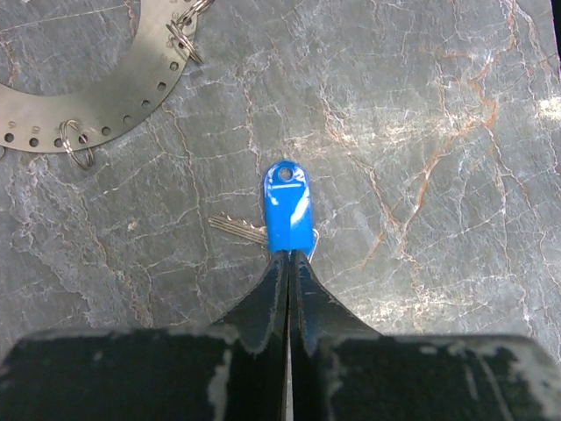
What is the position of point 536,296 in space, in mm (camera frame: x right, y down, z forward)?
(130, 44, 187)

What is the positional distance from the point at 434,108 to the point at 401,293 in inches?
3.69

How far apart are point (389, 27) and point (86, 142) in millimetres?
158

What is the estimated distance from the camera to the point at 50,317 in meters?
0.18

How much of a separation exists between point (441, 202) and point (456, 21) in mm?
91

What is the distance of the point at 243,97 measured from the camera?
18.5 centimetres

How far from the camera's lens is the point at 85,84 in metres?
0.18

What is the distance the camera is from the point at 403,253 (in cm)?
18.6

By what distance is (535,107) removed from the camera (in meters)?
0.19

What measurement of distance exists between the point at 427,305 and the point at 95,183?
6.81 inches

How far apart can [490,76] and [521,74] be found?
1.6 centimetres

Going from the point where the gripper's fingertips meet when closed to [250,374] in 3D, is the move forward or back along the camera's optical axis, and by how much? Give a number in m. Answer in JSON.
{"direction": "back", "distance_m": 0.105}

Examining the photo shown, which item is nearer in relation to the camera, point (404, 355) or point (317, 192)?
point (404, 355)

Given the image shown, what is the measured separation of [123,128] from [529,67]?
205 mm

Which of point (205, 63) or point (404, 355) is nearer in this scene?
point (404, 355)

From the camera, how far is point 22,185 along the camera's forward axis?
18.4 centimetres

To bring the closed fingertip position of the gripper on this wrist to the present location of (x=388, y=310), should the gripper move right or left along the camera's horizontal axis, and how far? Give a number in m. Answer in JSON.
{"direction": "right", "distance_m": 0.050}

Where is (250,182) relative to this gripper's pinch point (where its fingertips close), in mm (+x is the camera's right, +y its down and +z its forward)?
(-18, -32, 36)

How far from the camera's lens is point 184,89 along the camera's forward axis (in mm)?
185

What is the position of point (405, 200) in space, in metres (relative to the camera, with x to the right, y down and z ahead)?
(0.062, -0.005, 0.186)

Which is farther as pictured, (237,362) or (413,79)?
(413,79)

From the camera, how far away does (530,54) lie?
0.19 m

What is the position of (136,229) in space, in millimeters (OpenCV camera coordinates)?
(-69, 9, 184)

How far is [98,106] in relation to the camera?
0.605ft

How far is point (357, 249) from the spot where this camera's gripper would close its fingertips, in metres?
0.05
